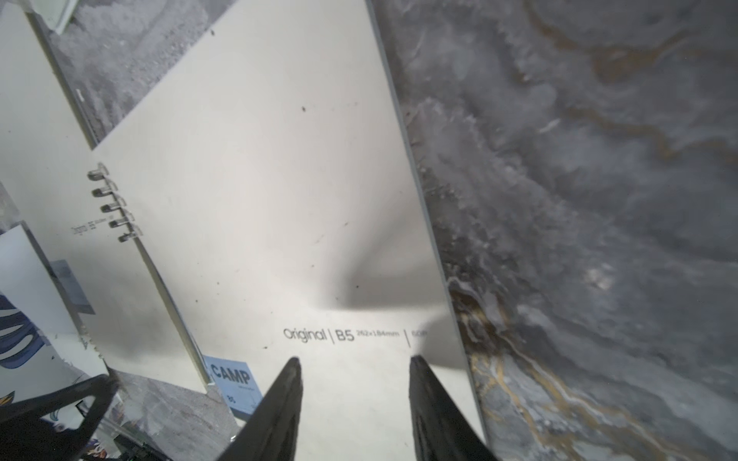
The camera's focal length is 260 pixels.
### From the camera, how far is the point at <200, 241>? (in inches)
approximately 6 in

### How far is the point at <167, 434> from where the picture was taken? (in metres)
approximately 0.32 m

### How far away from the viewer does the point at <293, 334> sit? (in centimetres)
approximately 14 cm

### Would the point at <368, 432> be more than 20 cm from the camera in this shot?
no

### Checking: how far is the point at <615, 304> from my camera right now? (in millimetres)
approximately 73 mm

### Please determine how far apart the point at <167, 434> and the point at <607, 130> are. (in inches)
approximately 19 in

